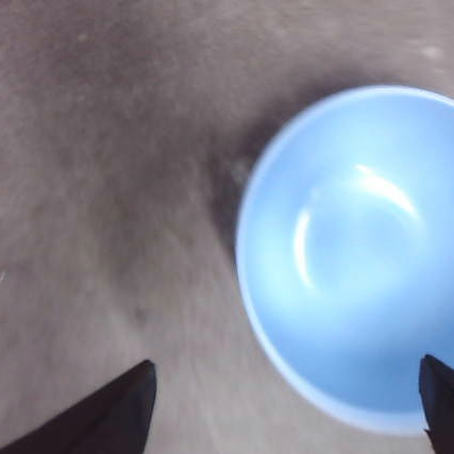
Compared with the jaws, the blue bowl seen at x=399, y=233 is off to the right.
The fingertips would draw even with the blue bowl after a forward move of 13 cm.
